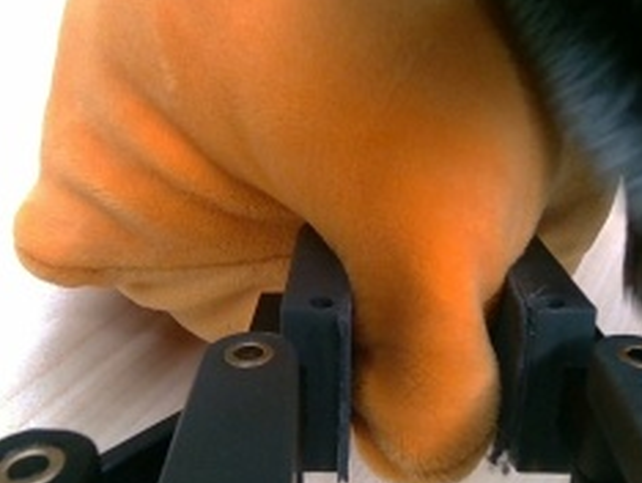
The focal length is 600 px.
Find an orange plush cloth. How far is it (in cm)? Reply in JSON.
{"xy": [292, 86], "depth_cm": 7.4}
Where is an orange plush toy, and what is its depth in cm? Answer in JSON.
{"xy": [358, 69], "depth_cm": 7.3}
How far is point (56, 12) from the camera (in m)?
0.207
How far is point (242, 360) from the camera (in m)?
0.072
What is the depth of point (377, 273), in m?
0.079
